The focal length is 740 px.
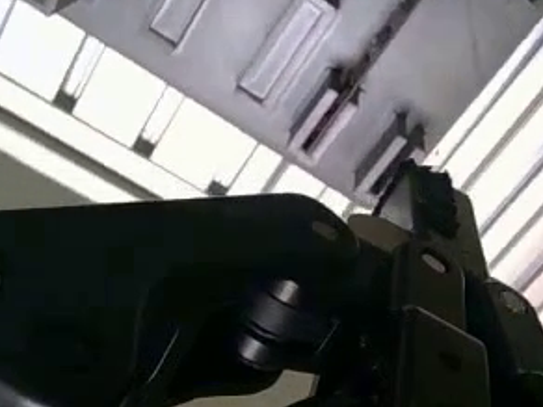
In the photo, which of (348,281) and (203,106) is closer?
(348,281)

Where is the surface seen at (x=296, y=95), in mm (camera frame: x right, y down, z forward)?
(12, -48, 332)

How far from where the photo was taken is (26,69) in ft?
1.160

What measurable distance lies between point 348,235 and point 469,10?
8.72 inches

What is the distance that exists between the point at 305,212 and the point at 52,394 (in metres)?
0.054

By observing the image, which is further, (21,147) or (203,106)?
(21,147)

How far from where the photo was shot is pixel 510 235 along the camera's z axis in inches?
14.17

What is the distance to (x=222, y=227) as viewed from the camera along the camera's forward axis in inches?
4.04

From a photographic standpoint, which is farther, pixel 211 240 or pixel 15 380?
pixel 211 240

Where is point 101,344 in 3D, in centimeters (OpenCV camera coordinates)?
(-1.7, 1.4, 7.7)

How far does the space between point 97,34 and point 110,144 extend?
5.5 cm

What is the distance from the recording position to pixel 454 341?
9.3cm

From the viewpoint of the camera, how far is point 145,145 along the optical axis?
14.38 inches

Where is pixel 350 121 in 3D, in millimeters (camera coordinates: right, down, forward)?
(36, -37, 335)

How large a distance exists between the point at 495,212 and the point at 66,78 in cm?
21.1

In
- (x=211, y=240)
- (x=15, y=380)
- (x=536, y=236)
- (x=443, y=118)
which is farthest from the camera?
(x=536, y=236)

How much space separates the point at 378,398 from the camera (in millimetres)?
86

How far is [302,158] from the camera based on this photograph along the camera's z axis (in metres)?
0.343

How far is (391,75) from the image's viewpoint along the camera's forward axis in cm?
32.2

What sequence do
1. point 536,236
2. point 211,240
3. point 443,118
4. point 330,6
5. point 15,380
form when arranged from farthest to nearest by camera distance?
point 536,236, point 443,118, point 330,6, point 211,240, point 15,380

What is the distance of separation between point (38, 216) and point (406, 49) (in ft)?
0.824

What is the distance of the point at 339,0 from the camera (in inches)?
12.27
